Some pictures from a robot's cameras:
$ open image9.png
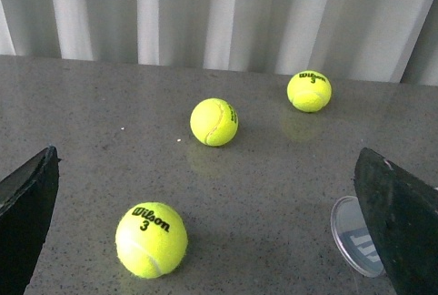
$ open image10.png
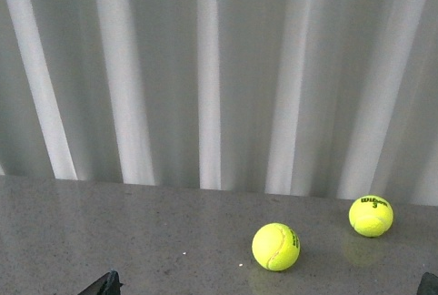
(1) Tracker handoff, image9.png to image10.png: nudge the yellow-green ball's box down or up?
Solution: down
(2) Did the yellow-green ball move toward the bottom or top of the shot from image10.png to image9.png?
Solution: top
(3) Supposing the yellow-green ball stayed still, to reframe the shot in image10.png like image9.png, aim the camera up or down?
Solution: down
